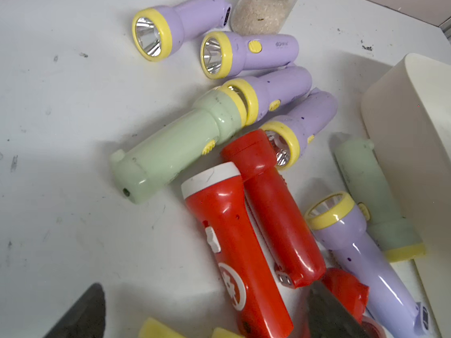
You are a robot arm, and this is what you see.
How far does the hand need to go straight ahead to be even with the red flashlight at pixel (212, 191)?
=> 3.7 in
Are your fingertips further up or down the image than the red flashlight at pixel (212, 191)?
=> down
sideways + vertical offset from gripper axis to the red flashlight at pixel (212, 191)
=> 0.2 in right and 1.2 in down
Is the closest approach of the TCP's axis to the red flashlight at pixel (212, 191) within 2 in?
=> yes
